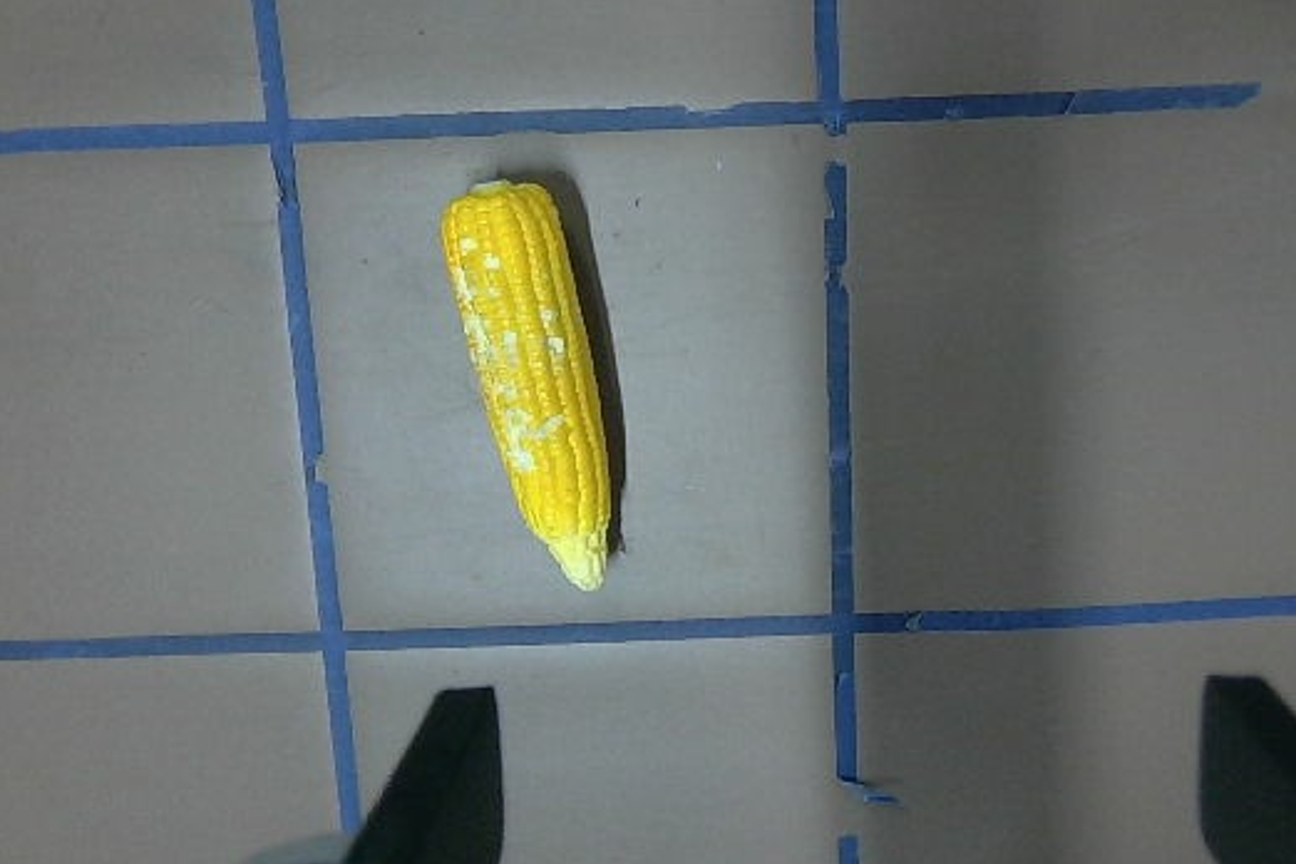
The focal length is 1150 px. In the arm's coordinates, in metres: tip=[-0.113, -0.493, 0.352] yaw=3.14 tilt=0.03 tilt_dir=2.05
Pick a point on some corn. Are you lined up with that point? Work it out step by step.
Corn: at (505, 244)
Going straight down, the gripper lands at: (775, 318)
Offset right in the picture ≈ -0.108 m
Offset up in the picture ≈ 0.040 m
Picture right, in the arm's axes = (cos(yaw), sin(yaw)) = (cos(3.14), sin(3.14)) = (-1.000, 0.002)
Picture up, in the arm's axes = (-sin(yaw), cos(yaw)) = (-0.002, -1.000)
Move = offset right · picture right + offset up · picture up = -0.108 · (-1.000, 0.002) + 0.040 · (-0.002, -1.000) = (0.108, -0.040) m
Goal = tip + move = (-0.113, -0.493) + (0.108, -0.040) = (-0.005, -0.533) m
Length of the move = √(0.108² + (-0.040)²) = 0.115 m
Lined up (within 0.02 m)? 0.115 ≥ 0.02, so no
